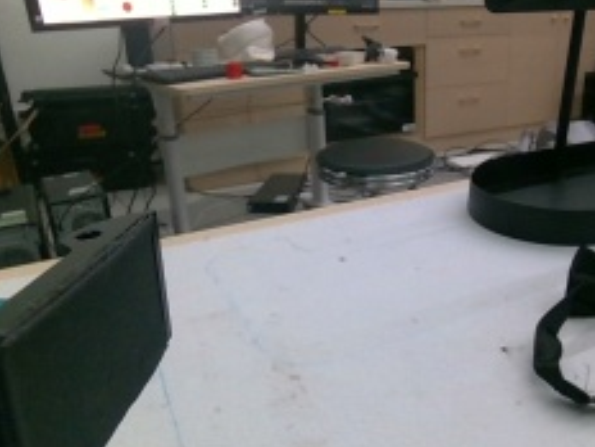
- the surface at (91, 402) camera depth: 7.4 centimetres.
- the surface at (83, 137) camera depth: 272.6 centimetres.
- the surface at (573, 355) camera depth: 28.2 centimetres.
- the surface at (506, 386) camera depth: 26.8 centimetres.
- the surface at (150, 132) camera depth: 279.9 centimetres.
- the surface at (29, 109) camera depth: 264.9 centimetres.
